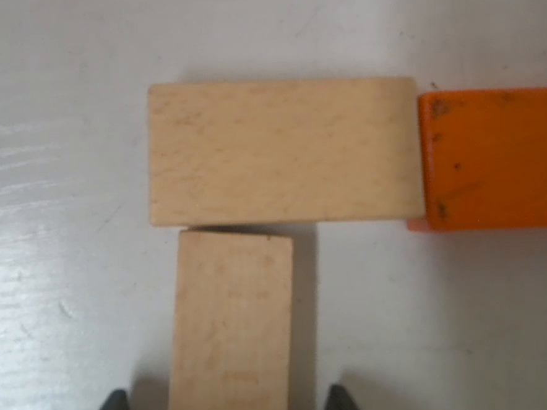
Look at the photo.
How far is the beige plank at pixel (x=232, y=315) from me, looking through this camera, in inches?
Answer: roughly 4 in
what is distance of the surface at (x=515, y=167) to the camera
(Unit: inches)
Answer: roughly 4 in
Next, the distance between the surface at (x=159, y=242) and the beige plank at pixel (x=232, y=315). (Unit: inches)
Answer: roughly 1 in
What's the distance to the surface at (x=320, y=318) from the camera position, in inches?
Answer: roughly 4 in
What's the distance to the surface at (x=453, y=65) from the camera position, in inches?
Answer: roughly 4 in
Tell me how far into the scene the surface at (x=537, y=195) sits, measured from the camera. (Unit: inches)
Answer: roughly 4 in
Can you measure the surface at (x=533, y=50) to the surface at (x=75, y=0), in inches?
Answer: roughly 5 in
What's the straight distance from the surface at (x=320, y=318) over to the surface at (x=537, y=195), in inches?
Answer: roughly 2 in
